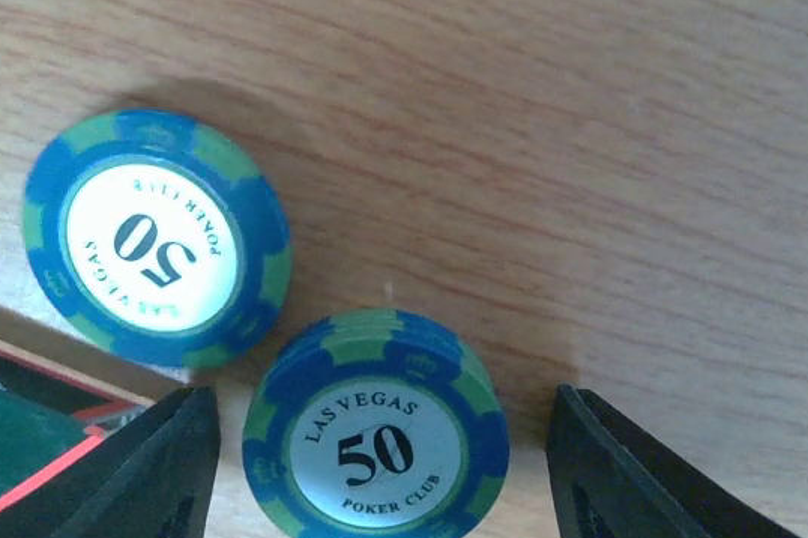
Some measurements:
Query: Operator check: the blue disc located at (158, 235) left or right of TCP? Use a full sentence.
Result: Horizontally, the blue disc located at (158, 235) is offset from the gripper to the left.
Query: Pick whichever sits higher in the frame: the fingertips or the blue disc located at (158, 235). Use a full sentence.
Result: The blue disc located at (158, 235) is higher in the frame.
